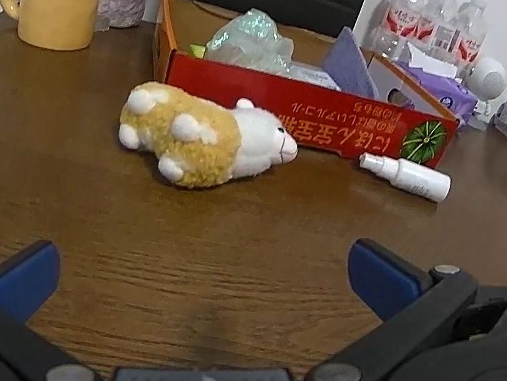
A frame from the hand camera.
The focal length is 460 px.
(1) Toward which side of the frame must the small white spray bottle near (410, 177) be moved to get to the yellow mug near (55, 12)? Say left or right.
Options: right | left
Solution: left
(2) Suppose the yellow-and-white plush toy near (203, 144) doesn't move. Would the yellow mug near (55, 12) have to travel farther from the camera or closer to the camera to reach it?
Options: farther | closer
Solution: closer
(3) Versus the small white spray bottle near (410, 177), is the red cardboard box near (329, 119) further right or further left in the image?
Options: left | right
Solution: left
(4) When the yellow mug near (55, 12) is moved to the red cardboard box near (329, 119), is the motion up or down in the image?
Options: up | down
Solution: down
